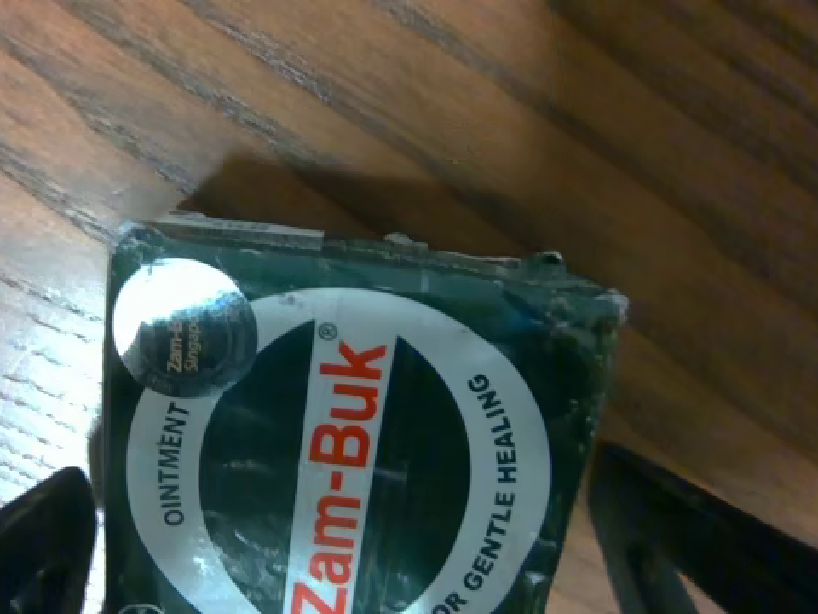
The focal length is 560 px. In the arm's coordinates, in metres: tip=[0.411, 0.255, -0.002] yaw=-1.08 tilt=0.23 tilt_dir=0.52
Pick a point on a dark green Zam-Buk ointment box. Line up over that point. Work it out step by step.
Dark green Zam-Buk ointment box: at (350, 425)
Going straight down, the gripper lands at: (326, 507)
Gap right in the image ≈ 0.003 m
Gap up in the image ≈ 0.025 m
Image right, in the arm's axes = (cos(yaw), sin(yaw)) = (cos(-1.08), sin(-1.08)) = (0.471, -0.882)
Image up, in the arm's axes = (-sin(yaw), cos(yaw)) = (0.882, 0.471)
Move = gap right × image right + gap up × image up = 0.003 × (0.471, -0.882) + 0.025 × (0.882, 0.471) = (0.023, 0.009) m
Target = tip + move = (0.411, 0.255) + (0.023, 0.009) = (0.434, 0.264) m
Distance to move = √(0.023² + 0.009²) = 0.025 m
Already lined up (within 0.02 m)? 0.025 ≥ 0.02, so no
